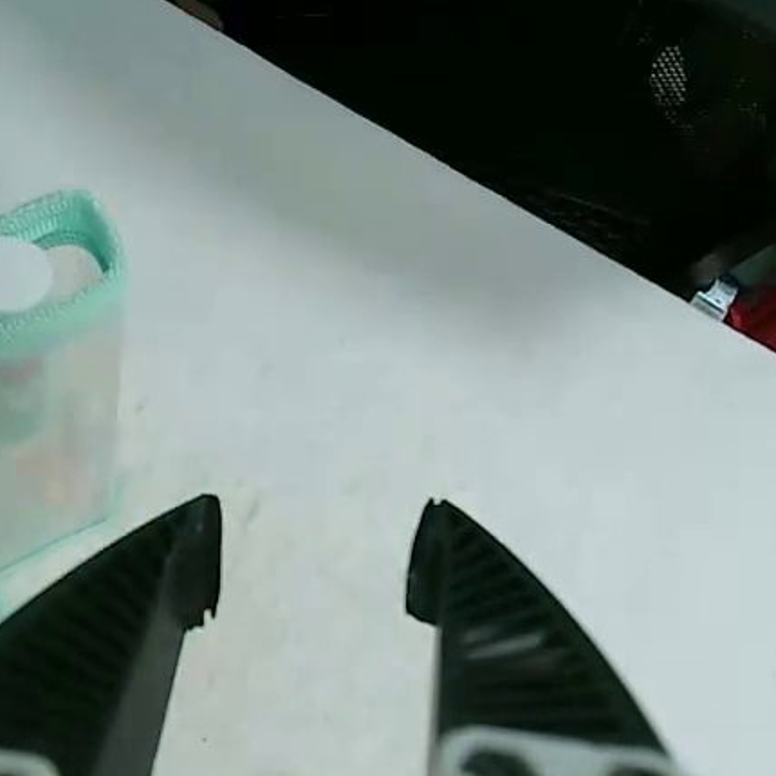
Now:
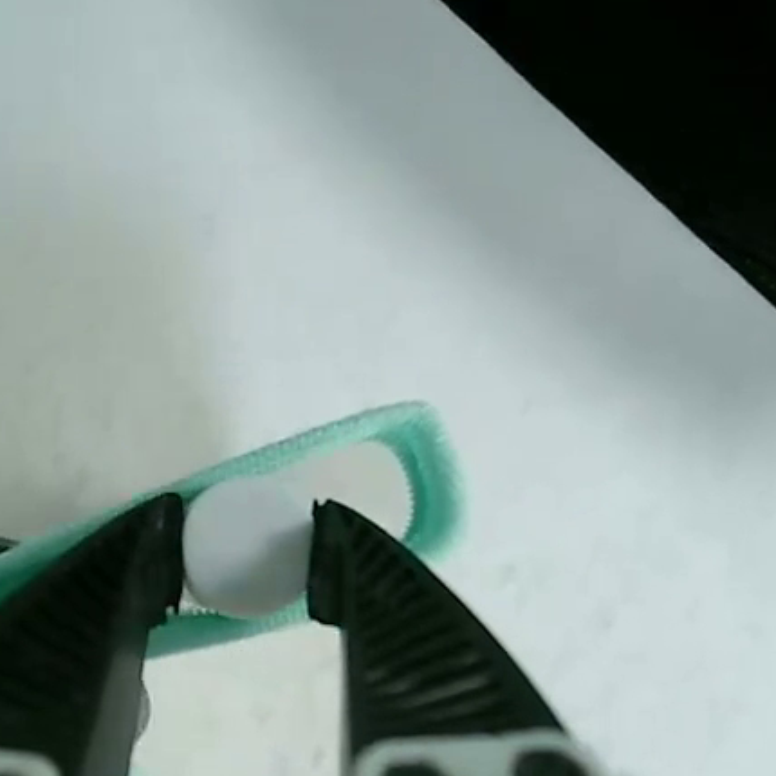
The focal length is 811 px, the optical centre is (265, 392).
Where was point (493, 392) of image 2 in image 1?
[309, 336]
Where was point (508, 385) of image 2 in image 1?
[321, 327]
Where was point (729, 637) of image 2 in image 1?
[555, 502]
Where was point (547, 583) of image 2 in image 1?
[387, 488]
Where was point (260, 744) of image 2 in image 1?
hidden
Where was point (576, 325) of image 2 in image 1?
[372, 267]
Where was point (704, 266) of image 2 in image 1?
[472, 199]
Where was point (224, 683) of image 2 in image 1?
hidden
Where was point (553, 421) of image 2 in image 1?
[366, 350]
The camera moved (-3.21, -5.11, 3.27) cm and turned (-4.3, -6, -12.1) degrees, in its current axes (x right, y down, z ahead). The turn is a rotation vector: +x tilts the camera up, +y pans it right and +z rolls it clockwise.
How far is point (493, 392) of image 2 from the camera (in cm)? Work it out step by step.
In image 1: (309, 336)
Lens distortion: small
Corrected for the turn = (309, 336) rotated by (4.3, 6, 12.1) degrees = (413, 294)
Parallax in y = 294 − 392 = -98 px
Pixels from centre = 294 − 392 = -98 px
Depth = (focal length × move down − pixels from centre × move ahead) / parallax = (811 × (-5.11) − (-98) × 3.27) / (-98) = (-4144.21 − (-320.46)) / (-98) = -3823.75 / (-98) = 39.0 cm
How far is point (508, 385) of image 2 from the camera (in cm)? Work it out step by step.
In image 1: (321, 327)
Lens distortion: small
Corrected for the turn = (321, 327) rotated by (4.3, 6, 12.1) degrees = (427, 287)
Parallax in y = 287 − 385 = -98 px
Pixels from centre = 287 − 392 = -105 px
Depth = (focal length × move down − pixels from centre × move ahead) / parallax = (811 × (-5.11) − (-105) × 3.27) / (-98) = (-4144.21 − (-343.35)) / (-98) = -3800.86 / (-98) = 38.8 cm
